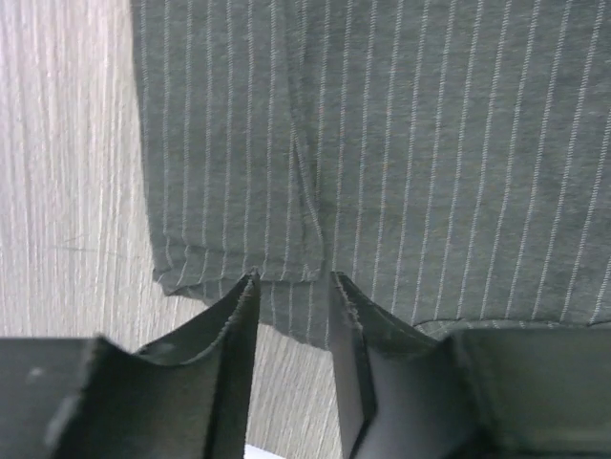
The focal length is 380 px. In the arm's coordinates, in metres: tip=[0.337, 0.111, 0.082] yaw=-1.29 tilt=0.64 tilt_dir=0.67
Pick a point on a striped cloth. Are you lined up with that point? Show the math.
Striped cloth: at (412, 147)
Going straight down, the gripper lands at: (329, 233)
Offset right in the image ≈ 0.041 m
Offset up in the image ≈ 0.048 m
Image right, in the arm's axes = (cos(yaw), sin(yaw)) = (cos(-1.29), sin(-1.29)) = (0.277, -0.961)
Image up, in the arm's axes = (-sin(yaw), cos(yaw)) = (0.961, 0.277)
Move = offset right × image right + offset up × image up = 0.041 × (0.277, -0.961) + 0.048 × (0.961, 0.277) = (0.057, -0.026) m
Target = tip + move = (0.337, 0.111) + (0.057, -0.026) = (0.394, 0.085) m
Length of the move = √(0.057² + (-0.026)²) = 0.063 m
Lined up (within 0.02 m)? 0.063 ≥ 0.02, so no
